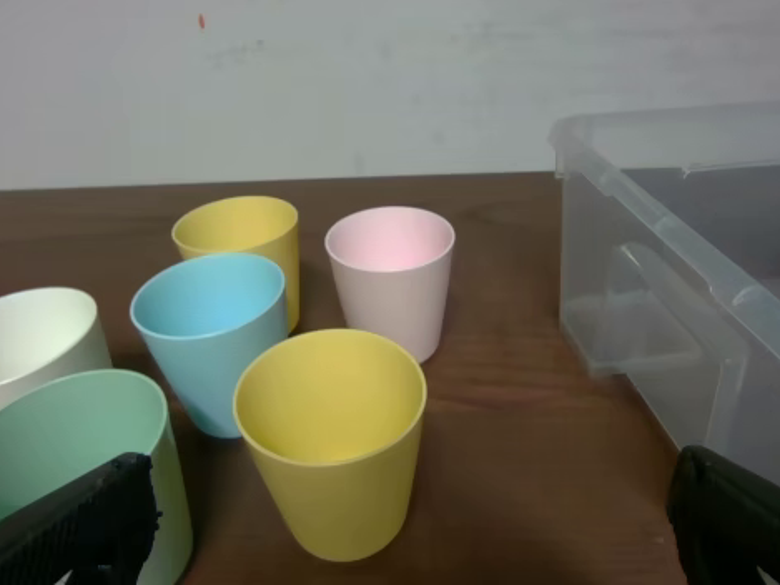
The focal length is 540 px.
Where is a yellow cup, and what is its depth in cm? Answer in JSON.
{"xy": [333, 388], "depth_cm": 25.3}
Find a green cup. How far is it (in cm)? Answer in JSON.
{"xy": [92, 417], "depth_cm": 23.3}
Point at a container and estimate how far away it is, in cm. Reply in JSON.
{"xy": [769, 195], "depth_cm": 35.6}
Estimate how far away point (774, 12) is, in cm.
49.9
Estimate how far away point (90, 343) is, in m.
0.261
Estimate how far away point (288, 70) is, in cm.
53.0
